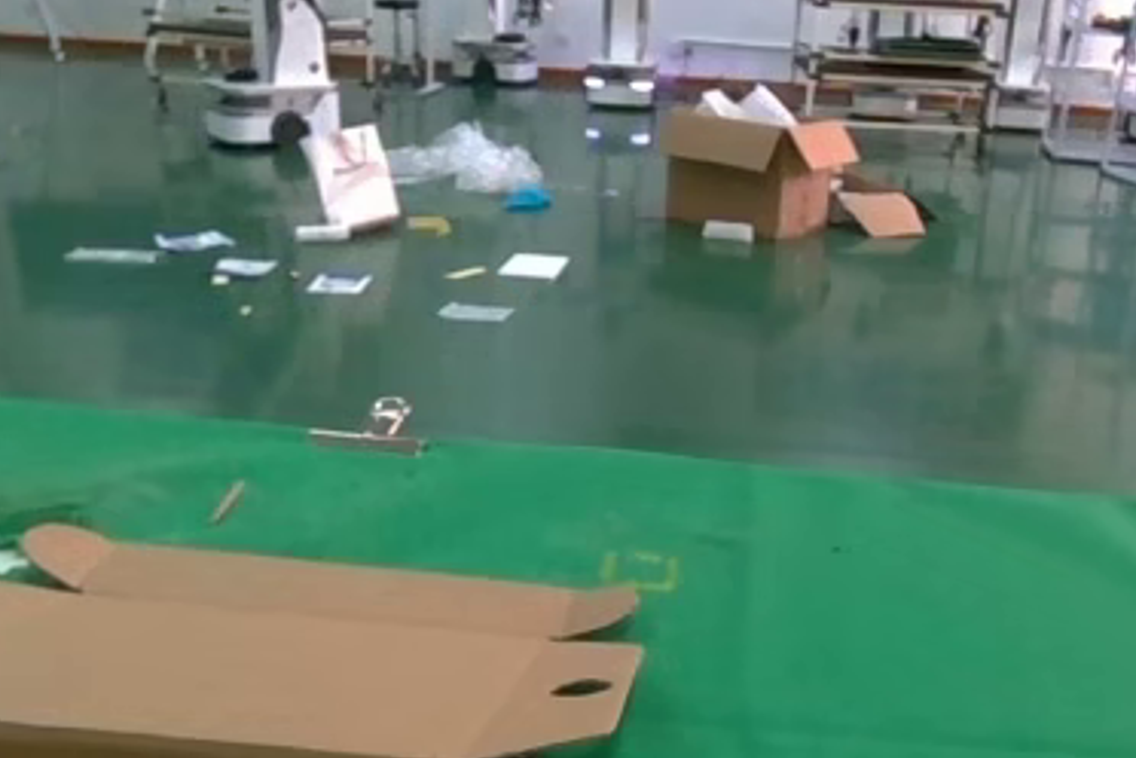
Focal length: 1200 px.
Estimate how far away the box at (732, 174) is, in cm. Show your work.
Actual size: about 56.2 cm
Opposite edges: (669, 169), (827, 183)
Size in pixels = sqrt((827 - 669)^2 + (183 - 169)^2) = 159 px
Depth = focal length * actual size / size in pixels = 1200 * 56.2 / 159 = 424.2 cm
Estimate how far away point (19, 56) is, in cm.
617.9
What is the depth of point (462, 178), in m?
4.591
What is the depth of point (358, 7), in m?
6.082
